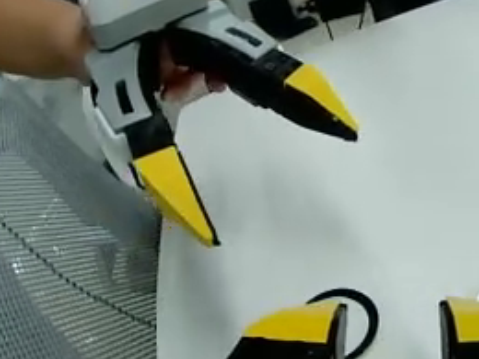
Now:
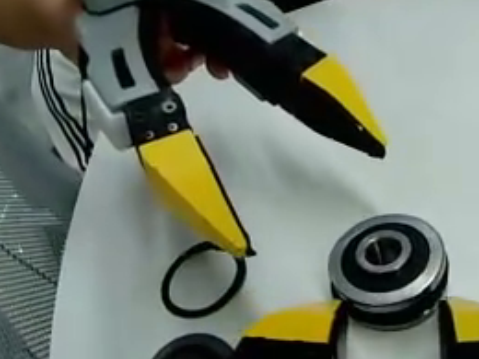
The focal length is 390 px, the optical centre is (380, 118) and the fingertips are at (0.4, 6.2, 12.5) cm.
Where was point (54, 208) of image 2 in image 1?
[111, 227]
